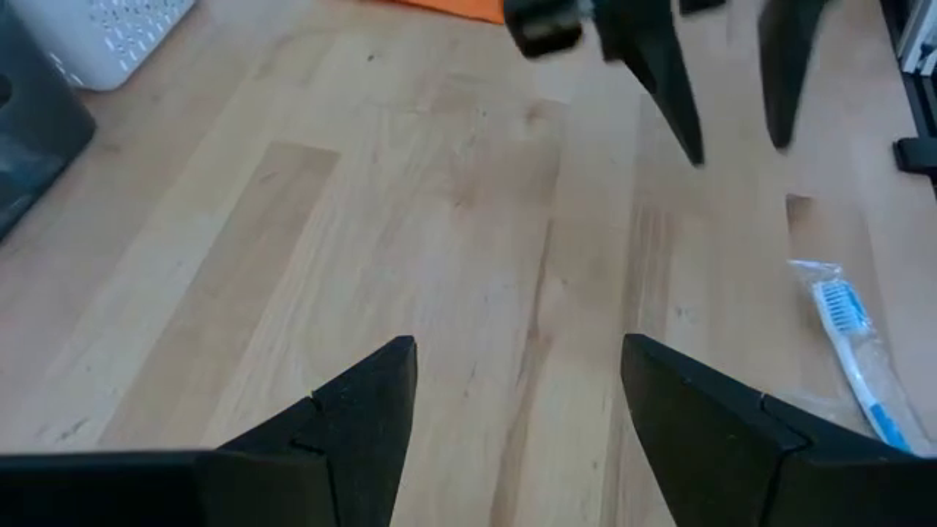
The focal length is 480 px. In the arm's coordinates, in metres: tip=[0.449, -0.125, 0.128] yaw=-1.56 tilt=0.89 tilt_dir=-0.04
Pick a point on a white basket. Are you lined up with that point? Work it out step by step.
White basket: at (98, 35)
Going straight down, the gripper lands at: (479, 452)
Offset right in the picture ≈ -0.247 m
Offset up in the picture ≈ 0.246 m
Picture right, in the arm's axes = (cos(yaw), sin(yaw)) = (cos(-1.56), sin(-1.56)) = (0.011, -1.000)
Picture up, in the arm's axes = (-sin(yaw), cos(yaw)) = (1.000, 0.011)
Move = offset right * picture right + offset up * picture up = -0.247 * (0.011, -1.000) + 0.246 * (1.000, 0.011) = (0.243, 0.250) m
Target = tip + move = (0.449, -0.125) + (0.243, 0.250) = (0.692, 0.125) m
Length of the move = sqrt(0.243^2 + 0.250^2) = 0.349 m
Lined up (within 0.02 m)? 0.349 >= 0.02, so no
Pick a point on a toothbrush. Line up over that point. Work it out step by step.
Toothbrush: at (844, 316)
Going straight down, the gripper lands at: (479, 452)
Offset right in the picture ≈ 0.191 m
Offset up in the picture ≈ 0.065 m
Picture right, in the arm's axes = (cos(yaw), sin(yaw)) = (cos(-1.56), sin(-1.56)) = (0.011, -1.000)
Picture up, in the arm's axes = (-sin(yaw), cos(yaw)) = (1.000, 0.011)
Move = offset right * picture right + offset up * picture up = 0.191 * (0.011, -1.000) + 0.065 * (1.000, 0.011) = (0.067, -0.190) m
Target = tip + move = (0.449, -0.125) + (0.067, -0.190) = (0.516, -0.315) m
Length of the move = sqrt(0.067^2 + (-0.190)^2) = 0.201 m
Lined up to begin with (within 0.02 m)? 0.201 >= 0.02, so no
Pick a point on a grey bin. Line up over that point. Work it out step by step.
Grey bin: at (47, 123)
Going straight down, the gripper lands at: (479, 452)
Offset right in the picture ≈ -0.256 m
Offset up in the picture ≈ 0.177 m
Picture right, in the arm's axes = (cos(yaw), sin(yaw)) = (cos(-1.56), sin(-1.56)) = (0.011, -1.000)
Picture up, in the arm's axes = (-sin(yaw), cos(yaw)) = (1.000, 0.011)
Move = offset right * picture right + offset up * picture up = -0.256 * (0.011, -1.000) + 0.177 * (1.000, 0.011) = (0.174, 0.258) m
Target = tip + move = (0.449, -0.125) + (0.174, 0.258) = (0.623, 0.133) m
Length of the move = sqrt(0.174^2 + 0.258^2) = 0.311 m
Lined up to begin with (within 0.02 m)? 0.311 >= 0.02, so no
